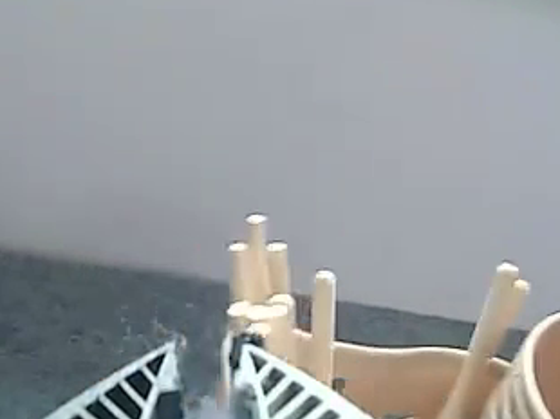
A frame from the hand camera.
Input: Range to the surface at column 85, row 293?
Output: 0.437 m
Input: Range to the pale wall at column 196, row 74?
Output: 0.407 m
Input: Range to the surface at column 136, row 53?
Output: 0.396 m
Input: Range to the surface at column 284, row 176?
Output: 0.450 m
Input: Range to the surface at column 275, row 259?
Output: 0.206 m
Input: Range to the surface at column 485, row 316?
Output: 0.230 m
